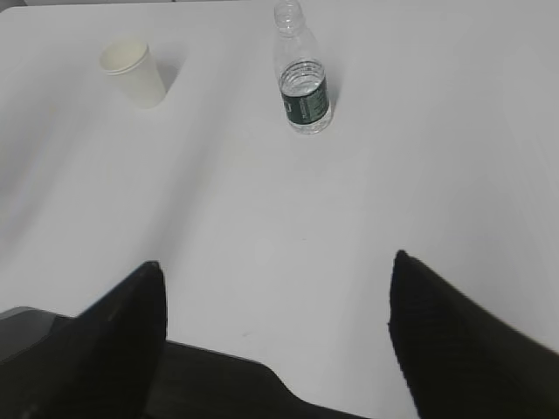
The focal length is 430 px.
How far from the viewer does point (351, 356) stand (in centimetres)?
41.9

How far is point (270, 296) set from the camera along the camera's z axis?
0.47 meters

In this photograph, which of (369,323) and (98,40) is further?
(98,40)

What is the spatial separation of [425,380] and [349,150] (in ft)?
1.50

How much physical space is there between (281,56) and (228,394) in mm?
359

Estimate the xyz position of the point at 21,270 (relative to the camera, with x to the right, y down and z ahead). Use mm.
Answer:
(-344, 101, 571)

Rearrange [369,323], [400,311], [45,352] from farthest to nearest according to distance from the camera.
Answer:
1. [369,323]
2. [400,311]
3. [45,352]

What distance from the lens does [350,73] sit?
606 millimetres

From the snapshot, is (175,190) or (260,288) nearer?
(260,288)

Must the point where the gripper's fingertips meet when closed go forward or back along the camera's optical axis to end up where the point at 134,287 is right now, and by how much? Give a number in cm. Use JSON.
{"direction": "back", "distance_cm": 2.2}

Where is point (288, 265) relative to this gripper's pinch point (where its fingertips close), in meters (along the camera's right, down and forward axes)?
(0.009, 0.056, 0.359)

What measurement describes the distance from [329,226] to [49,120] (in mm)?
516

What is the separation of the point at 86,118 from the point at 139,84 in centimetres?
12.8

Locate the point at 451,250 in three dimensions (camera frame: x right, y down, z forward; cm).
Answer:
(17.6, 6.0, 44.9)

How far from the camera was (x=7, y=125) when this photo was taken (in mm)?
734

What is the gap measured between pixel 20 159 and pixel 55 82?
0.532 ft

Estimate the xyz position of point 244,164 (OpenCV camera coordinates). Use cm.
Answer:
(-4.9, -3.8, 56.7)

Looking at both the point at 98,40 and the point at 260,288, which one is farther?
the point at 98,40

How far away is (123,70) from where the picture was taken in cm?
60.2

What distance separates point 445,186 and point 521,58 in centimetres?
21.5

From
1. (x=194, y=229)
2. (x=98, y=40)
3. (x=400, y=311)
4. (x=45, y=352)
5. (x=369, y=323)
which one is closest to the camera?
(x=45, y=352)

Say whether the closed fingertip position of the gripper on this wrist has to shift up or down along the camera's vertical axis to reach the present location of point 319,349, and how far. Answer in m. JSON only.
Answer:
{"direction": "down", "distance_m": 0.130}

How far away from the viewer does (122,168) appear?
618mm

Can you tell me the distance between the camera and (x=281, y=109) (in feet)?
1.97

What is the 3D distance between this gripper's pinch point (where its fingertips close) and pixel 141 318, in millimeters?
38

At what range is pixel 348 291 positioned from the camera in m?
0.45

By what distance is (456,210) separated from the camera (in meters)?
0.47
